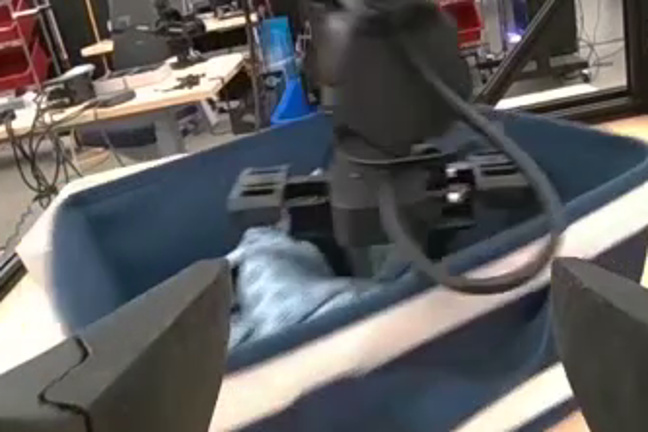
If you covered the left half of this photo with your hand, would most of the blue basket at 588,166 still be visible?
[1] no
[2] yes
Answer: [2]
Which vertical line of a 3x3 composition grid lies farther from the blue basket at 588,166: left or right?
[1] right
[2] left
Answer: [2]
